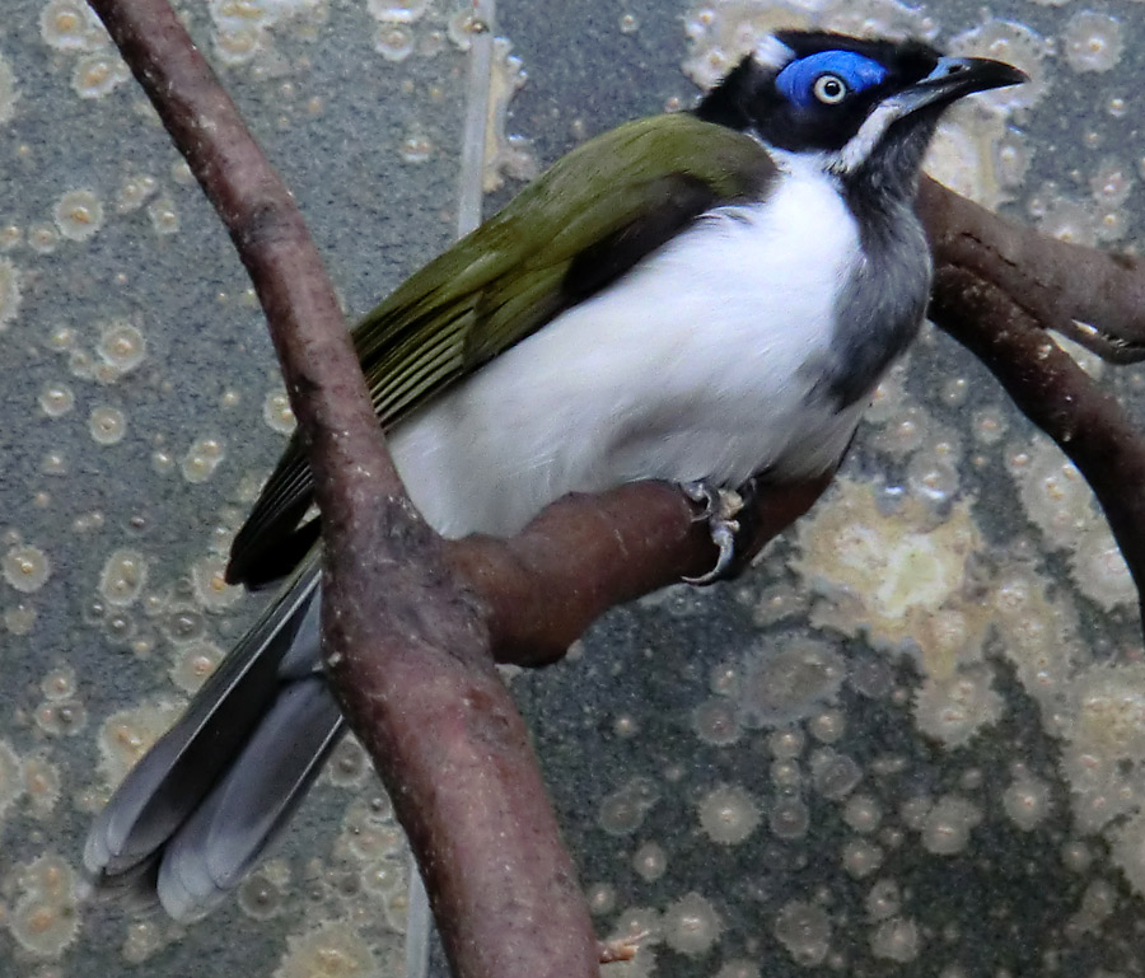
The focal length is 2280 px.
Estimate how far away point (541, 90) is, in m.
0.640
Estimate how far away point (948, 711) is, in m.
0.603
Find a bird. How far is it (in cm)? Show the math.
Pixel: (580, 385)
Opposite edges: (84, 856), (936, 55)
Apparent size = sqrt((936 - 84)**2 + (856 - 55)**2) = 1169 px
True size ~ 25.5 cm
Distance = focal length * true size / apparent size = 2280 * 25.5 / 1169 = 49.7 cm
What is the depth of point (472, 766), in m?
0.344
